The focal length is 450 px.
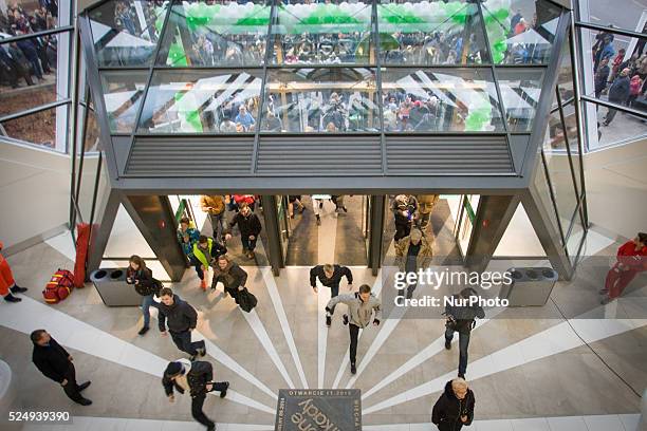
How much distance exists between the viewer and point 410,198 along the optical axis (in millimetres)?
9406

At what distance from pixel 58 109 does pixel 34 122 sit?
513 millimetres

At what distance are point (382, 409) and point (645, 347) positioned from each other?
184 inches

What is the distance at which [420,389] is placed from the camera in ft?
22.7

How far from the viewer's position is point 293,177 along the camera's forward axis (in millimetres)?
6605

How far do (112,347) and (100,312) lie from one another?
0.94 meters

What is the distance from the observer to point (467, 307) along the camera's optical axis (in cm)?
639

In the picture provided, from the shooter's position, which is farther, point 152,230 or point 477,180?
point 152,230

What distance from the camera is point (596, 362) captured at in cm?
725

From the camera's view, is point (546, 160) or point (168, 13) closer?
point (546, 160)

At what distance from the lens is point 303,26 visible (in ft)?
29.5

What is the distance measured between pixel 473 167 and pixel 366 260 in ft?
11.3

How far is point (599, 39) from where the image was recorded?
8.26m

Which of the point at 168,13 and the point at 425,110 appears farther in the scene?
the point at 168,13

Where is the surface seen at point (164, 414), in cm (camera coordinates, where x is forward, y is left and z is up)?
(666, 238, -298)

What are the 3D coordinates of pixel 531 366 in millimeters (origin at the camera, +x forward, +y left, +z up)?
(7203, -3358, -2435)

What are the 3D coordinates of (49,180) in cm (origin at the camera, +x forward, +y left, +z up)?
(935, 576, 74)

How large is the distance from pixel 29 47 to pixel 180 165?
4430 millimetres

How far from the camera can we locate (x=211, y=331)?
7.94m

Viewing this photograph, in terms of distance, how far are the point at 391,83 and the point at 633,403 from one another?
20.4 ft

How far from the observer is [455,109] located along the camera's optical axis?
739 centimetres
